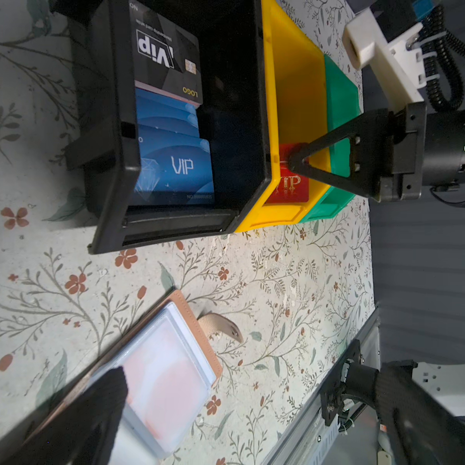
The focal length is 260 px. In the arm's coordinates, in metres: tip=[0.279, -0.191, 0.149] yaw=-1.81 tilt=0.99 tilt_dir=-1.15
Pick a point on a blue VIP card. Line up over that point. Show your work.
Blue VIP card: at (174, 181)
Going straight down, the gripper lands at: (95, 323)
Gap right in the picture: about 0.045 m
Gap up in the picture: about 0.098 m
Picture right, in the arm's axes = (cos(yaw), sin(yaw)) = (cos(-1.81), sin(-1.81)) = (-0.237, -0.972)
Picture up, in the arm's axes = (-sin(yaw), cos(yaw)) = (0.972, -0.237)
Move = gap right * picture right + gap up * picture up = 0.045 * (-0.237, -0.972) + 0.098 * (0.972, -0.237) = (0.085, -0.067) m
Goal = tip + move = (0.279, -0.191) + (0.085, -0.067) = (0.364, -0.258) m
Length of the move = sqrt(0.085^2 + (-0.067)^2) = 0.108 m
Lined up before the move (within 0.02 m)? 0.108 >= 0.02, so no
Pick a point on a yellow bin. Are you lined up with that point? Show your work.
Yellow bin: at (293, 57)
Going straight down, the gripper lands at: (95, 323)
Gap right in the picture: about 0.159 m
Gap up in the picture: about 0.239 m
Picture right, in the arm's axes = (cos(yaw), sin(yaw)) = (cos(-1.81), sin(-1.81)) = (-0.237, -0.972)
Picture up, in the arm's axes = (-sin(yaw), cos(yaw)) = (0.972, -0.237)
Move = gap right * picture right + gap up * picture up = 0.159 * (-0.237, -0.972) + 0.239 * (0.972, -0.237) = (0.195, -0.211) m
Goal = tip + move = (0.279, -0.191) + (0.195, -0.211) = (0.474, -0.402) m
Length of the move = sqrt(0.195^2 + (-0.211)^2) = 0.287 m
Lined up (within 0.02 m)? 0.287 >= 0.02, so no
